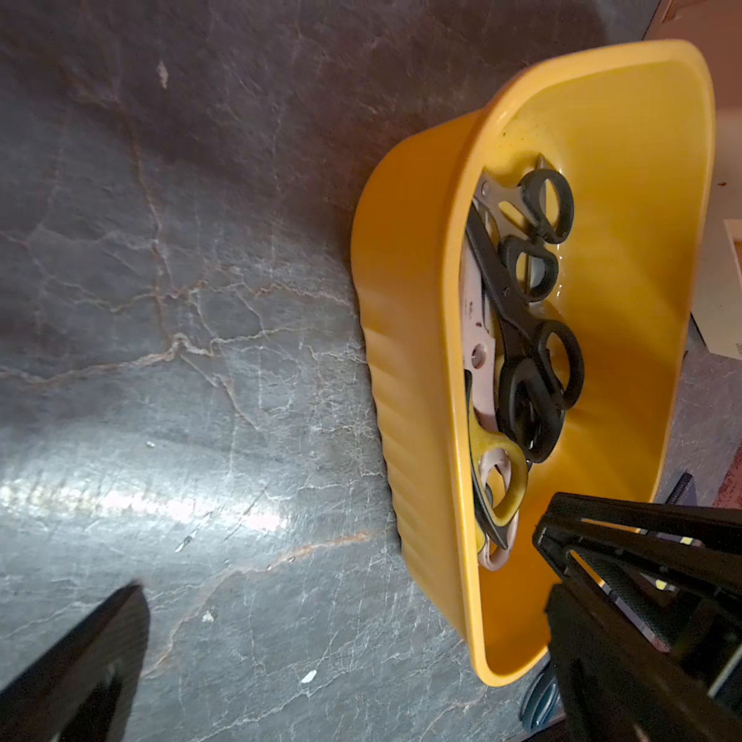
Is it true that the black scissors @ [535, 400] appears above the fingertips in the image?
Yes.
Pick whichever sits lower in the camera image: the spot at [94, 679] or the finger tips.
The spot at [94, 679].
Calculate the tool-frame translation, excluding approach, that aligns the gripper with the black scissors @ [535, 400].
Right: 10.3 centimeters, down: 3.0 centimeters.
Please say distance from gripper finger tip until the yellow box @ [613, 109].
About 20.6 centimeters.
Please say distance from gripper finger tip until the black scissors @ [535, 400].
About 17.2 centimeters.
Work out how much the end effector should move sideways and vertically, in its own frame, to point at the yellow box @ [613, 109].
Right: 11.2 centimeters, up: 10.0 centimeters.
